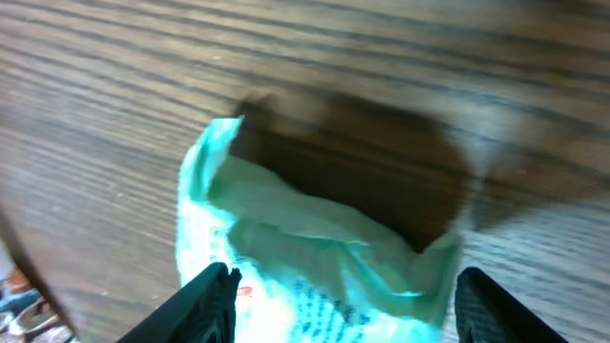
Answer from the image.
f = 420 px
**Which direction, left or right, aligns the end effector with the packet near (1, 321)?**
left

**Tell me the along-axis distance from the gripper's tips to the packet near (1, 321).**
about 2.8in

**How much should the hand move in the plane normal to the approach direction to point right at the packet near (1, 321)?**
left: 6.7in, down: 3.7in

